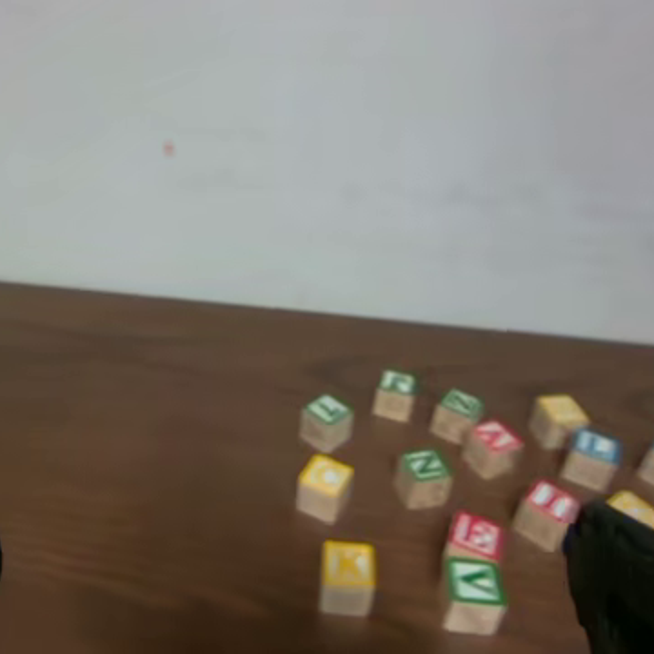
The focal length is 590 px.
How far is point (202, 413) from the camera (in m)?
0.507
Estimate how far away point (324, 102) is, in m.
0.532
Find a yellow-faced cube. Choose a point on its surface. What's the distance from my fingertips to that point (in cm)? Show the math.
Where the fingertips would meet: at (272, 536), depth ≈ 9.5 cm
Yellow-faced cube: at (558, 416), depth ≈ 47.5 cm
Forward = object depth - fingertip depth = 47.5 - 9.5 = 38.0 cm
Right of the fingertips ≈ 22.7 cm
Down from the fingertips ≈ 3.8 cm
Total distance = sqrt(forward^2 + right^2 + down^2) = sqrt(38.0^2 + 22.7^2 + 3.8^2) = 44.4 cm
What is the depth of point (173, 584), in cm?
37.3
